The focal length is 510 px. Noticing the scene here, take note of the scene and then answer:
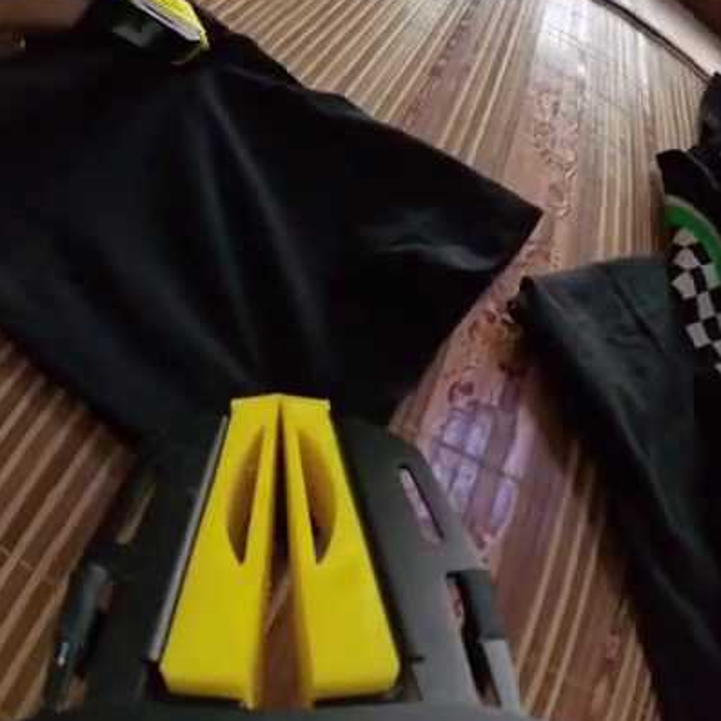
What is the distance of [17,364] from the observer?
209 mm

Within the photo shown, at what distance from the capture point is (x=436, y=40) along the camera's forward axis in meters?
0.431

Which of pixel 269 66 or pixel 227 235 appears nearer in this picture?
pixel 227 235

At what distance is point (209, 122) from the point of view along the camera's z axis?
0.949 ft

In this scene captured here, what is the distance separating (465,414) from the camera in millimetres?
245

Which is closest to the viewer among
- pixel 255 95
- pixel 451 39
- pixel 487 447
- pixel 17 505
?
pixel 17 505

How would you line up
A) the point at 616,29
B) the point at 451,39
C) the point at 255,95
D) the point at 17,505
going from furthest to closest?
the point at 616,29
the point at 451,39
the point at 255,95
the point at 17,505

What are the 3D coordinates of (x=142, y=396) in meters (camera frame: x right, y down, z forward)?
(-0.098, 0.017, 0.218)

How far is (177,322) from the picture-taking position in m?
0.236

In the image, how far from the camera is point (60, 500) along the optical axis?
0.637ft

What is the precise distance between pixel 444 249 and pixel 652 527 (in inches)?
7.24

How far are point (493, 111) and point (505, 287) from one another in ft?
0.599

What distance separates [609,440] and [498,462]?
6.3cm

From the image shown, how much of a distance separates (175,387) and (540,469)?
7.08 inches

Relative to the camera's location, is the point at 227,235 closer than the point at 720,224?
Yes

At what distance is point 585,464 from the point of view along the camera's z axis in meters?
0.258

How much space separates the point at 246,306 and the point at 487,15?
0.461m

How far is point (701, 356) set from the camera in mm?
315

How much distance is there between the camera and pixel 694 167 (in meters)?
0.373

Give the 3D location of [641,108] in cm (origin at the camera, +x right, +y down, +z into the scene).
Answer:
(30.5, -25.9, 46.8)

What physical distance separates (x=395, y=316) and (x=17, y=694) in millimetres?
243

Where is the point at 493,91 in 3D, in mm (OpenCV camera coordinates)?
(117, -224, 396)
